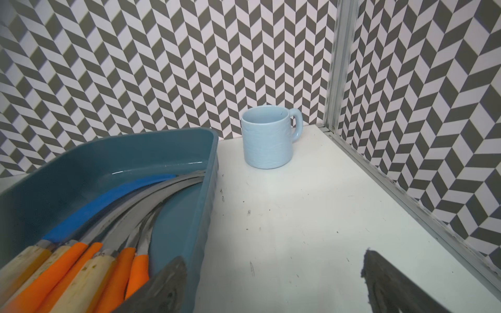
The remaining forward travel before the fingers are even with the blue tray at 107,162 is twenty-two centimetres.
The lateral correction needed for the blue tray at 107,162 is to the left.
